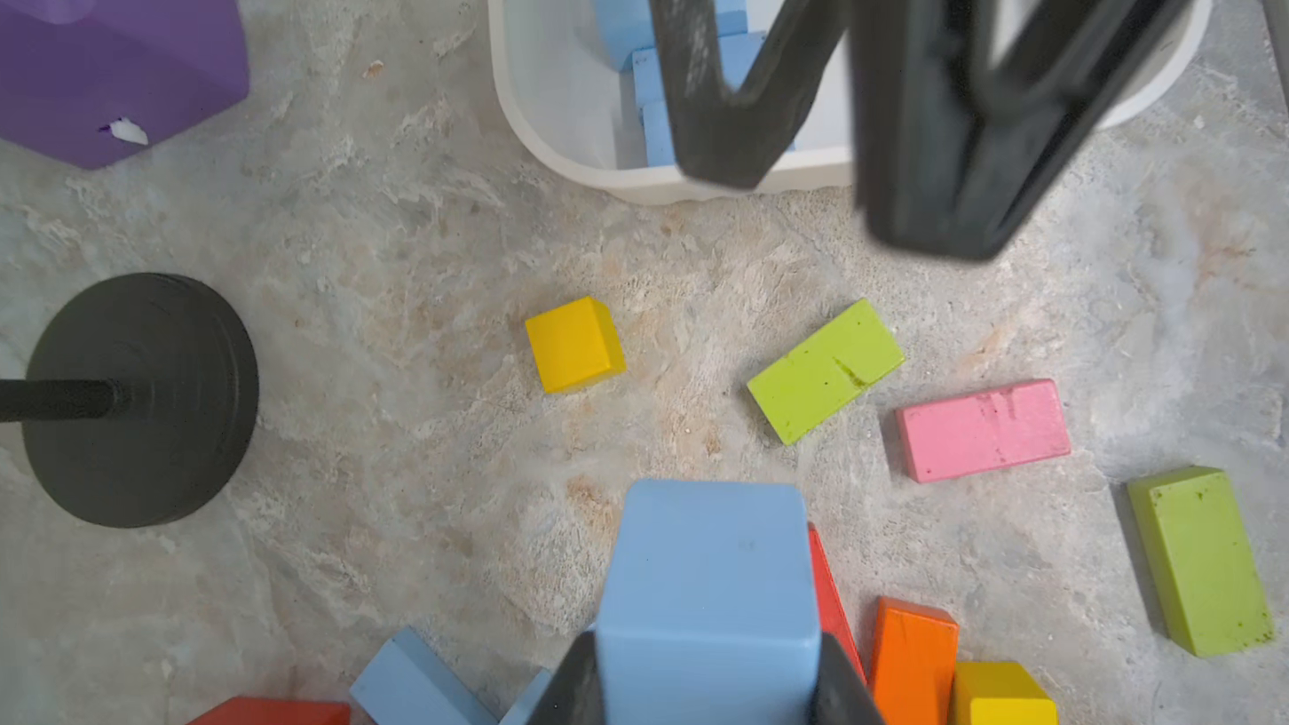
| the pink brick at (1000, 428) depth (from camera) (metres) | 0.23 |
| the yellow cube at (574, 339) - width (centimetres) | 3 |
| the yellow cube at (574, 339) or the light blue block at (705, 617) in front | light blue block |
